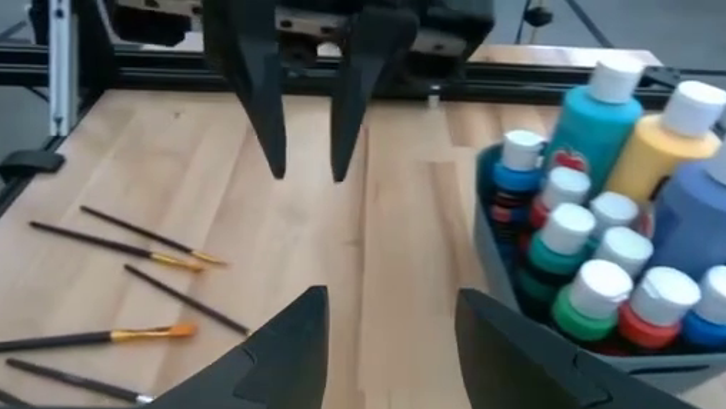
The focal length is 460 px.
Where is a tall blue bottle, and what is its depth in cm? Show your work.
Location: (603, 110)
Edges: (563, 102), (628, 136)
Size in the image = √((628 - 563)² + (136 - 102)²) = 73 px
True size ≈ 4.7 cm
Depth = focal length · true size / size in the image = 460 · 4.7 / 73 = 29.6 cm
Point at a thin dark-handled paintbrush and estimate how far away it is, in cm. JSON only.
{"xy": [82, 236], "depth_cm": 40.1}
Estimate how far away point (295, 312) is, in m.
0.090
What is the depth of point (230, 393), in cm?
6.2
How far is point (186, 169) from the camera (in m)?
0.474
